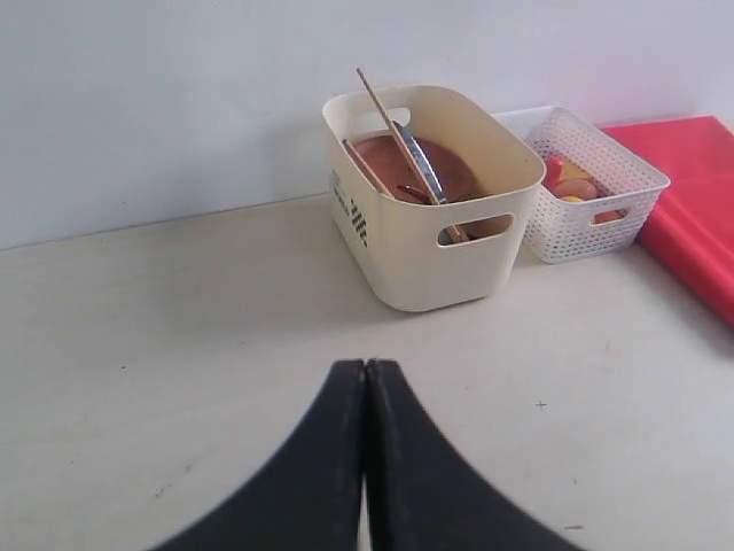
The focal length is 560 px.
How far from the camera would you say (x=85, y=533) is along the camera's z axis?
0.404 m

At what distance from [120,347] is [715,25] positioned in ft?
2.782

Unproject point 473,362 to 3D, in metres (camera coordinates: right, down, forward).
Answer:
(0.101, 0.105, 0.528)

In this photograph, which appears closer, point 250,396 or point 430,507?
point 430,507

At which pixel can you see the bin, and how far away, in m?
(436,218), 0.480 m

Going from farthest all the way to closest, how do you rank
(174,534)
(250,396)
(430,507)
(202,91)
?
(202,91) > (250,396) > (174,534) > (430,507)

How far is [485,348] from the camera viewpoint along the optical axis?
0.541 metres

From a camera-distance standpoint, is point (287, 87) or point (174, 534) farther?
point (287, 87)

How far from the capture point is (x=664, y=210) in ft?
2.189

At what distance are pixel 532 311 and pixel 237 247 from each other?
336 millimetres

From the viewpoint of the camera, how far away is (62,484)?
43.3cm

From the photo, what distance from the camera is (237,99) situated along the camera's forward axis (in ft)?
2.035

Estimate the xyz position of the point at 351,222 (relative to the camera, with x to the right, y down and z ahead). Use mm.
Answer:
(-14, -30, 602)

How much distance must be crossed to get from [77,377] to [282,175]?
0.322 metres

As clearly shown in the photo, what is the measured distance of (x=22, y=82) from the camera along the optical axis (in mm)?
541

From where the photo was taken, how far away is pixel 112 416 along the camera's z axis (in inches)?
18.89

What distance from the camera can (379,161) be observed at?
61.7 cm

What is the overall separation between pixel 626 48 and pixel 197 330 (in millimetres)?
647
